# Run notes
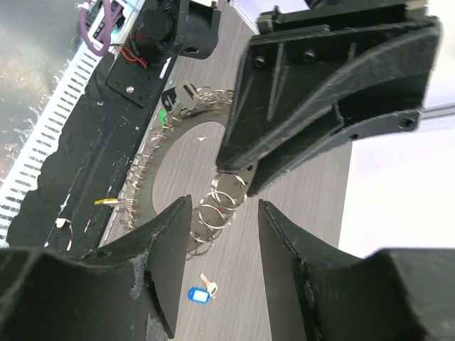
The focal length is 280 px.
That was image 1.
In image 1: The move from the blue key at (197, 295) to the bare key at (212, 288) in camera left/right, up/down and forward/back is 24 mm to the right, 1 mm up and 27 mm forward.
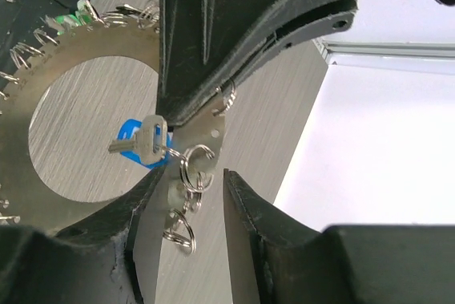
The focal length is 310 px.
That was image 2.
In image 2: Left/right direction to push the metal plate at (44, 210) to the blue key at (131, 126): right.
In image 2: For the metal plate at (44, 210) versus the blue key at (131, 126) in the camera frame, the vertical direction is down.
